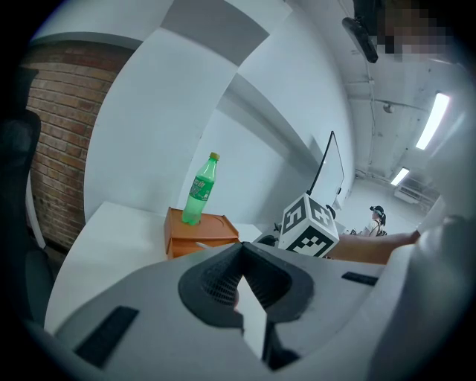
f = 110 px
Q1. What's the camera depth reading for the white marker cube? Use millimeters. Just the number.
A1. 120

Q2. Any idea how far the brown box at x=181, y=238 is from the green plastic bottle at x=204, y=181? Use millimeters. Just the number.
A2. 169

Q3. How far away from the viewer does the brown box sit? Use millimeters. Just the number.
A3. 270

